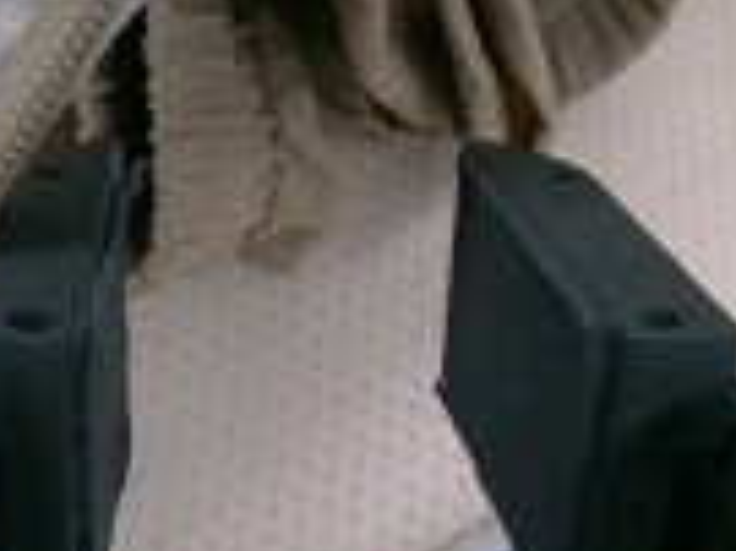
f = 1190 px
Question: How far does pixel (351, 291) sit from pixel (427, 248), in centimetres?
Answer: 1.5 cm

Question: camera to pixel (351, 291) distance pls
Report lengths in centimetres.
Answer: 19.4 cm

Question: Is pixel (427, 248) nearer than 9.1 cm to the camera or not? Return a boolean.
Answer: false

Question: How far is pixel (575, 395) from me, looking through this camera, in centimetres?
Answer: 8.2 cm

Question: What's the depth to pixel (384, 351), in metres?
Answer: 0.191 m

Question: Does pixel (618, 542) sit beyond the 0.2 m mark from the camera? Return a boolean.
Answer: false

